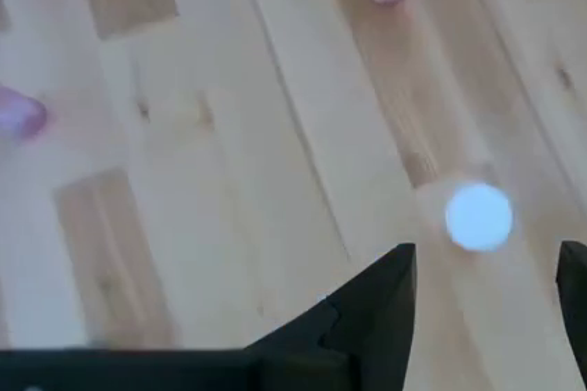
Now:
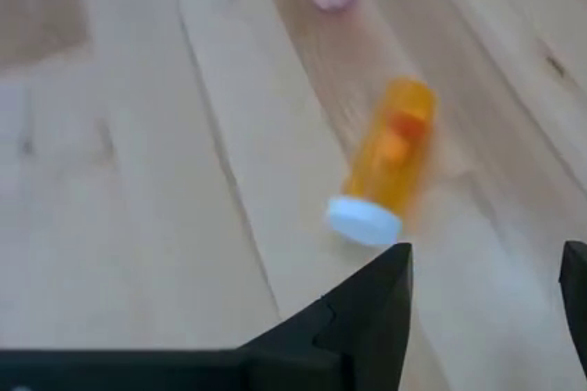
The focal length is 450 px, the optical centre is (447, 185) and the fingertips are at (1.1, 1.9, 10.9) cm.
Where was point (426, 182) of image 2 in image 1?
[453, 166]
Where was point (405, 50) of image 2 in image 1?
[444, 47]
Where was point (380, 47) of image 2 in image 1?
[423, 42]
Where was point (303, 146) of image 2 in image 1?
[361, 125]
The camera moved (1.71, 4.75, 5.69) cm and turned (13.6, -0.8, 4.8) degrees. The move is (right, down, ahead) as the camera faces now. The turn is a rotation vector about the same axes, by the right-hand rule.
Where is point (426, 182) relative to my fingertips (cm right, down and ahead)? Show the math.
Same point in image 1: (453, 166)
Lens distortion: small
With the camera's turn undone = (453, 166) rotated by (-13.6, 0.8, -4.8) degrees = (462, 273)
Parallax in y = 273 − 182 = 91 px
Pixels from centre = 273 − 185 = 88 px
Depth = (focal length × move down − pixels from centre × move ahead) ÷ parallax = (450 × 4.75 − 88 × 5.69) ÷ 91 = (2137.5 − 500.72) ÷ 91 = 1636.78 ÷ 91 = 18.0 cm
Right of the camera = (x − centre x) × depth ÷ focal length = (426 − 447) × 18.0 ÷ 450 = -0.8 cm
Down from the camera = (y − centre y) × depth ÷ focal length = (182 − 185) × 18.0 ÷ 450 = -0.1 cm
Offset = (right, down, depth) − fingertips = (-0.8, -0.1, 18.0) − (1.1, 1.9, 10.9) = (-1.9, -2.0, 7.1) cm
Between the fingers? no
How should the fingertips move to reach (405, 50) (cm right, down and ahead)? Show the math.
Same point in image 1: (444, 47)
Lens distortion: small
With the camera's turn undone = (444, 47) rotated by (-13.6, 0.8, -4.8) degrees = (444, 158)
Parallax in y = 158 − 50 = 108 px
Pixels from centre = 158 − 185 = -27 px
Depth = (focal length × move down − pixels from centre × move ahead) ÷ parallax = (450 × 4.75 − (-27) × 5.69) ÷ 108 = (2137.5 − (-153.63)) ÷ 108 = 2291.13 ÷ 108 = 21.2 cm
Right of the camera = (x − centre x) × depth ÷ focal length = (405 − 447) × 21.2 ÷ 450 = -2.0 cm
Down from the camera = (y − centre y) × depth ÷ focal length = (50 − 185) × 21.2 ÷ 450 = -6.4 cm
Offset = (right, down, depth) − fingertips = (-2.0, -6.4, 21.2) − (1.1, 1.9, 10.9) = (-3.1, -8.3, 10.3) cm
Between the fingers? no
